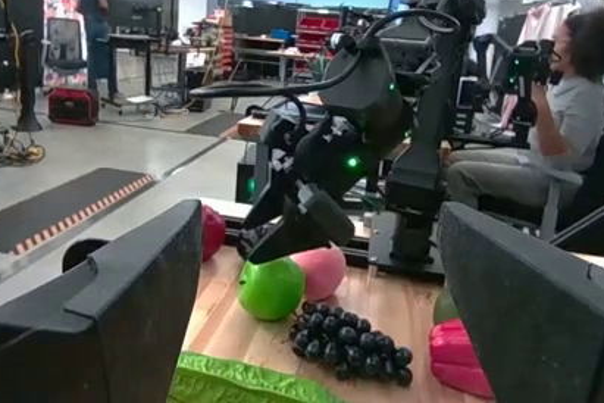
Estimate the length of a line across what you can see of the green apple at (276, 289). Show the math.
Physical size ≈ 7.6 cm
Opposite edges: (238, 289), (303, 289)
Size in the image = 303 - 238 = 65 px
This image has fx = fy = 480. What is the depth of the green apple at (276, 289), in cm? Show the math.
Depth = focal length × physical size / size in the image = 480 × 7.6 / 65 = 56.1 cm
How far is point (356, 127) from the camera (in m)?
0.463
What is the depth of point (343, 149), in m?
0.463
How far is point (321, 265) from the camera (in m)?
0.601
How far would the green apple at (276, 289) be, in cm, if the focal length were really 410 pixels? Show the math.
Depth = focal length × physical size / size in the image = 410 × 7.6 / 65 = 47.9 cm
